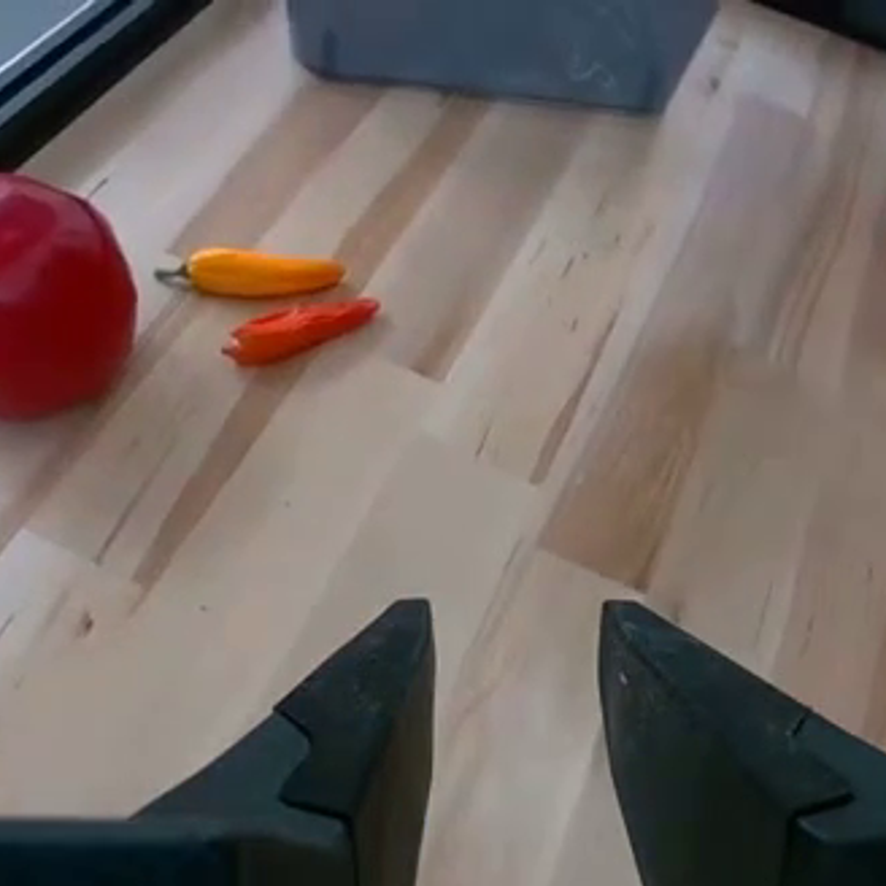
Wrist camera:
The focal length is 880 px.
Q: Would pushing the red fruit @ (12, 284) toward the red pepper @ (287, 333) send it rightward in this image?
A: yes
Q: Panning which way, right or left, would be a mistake if you want the red fruit @ (12, 284) centred in the shot?
A: right
Q: If the red pepper @ (287, 333) gets towed away from the middle of the image, which side goes last, right or left?
A: right
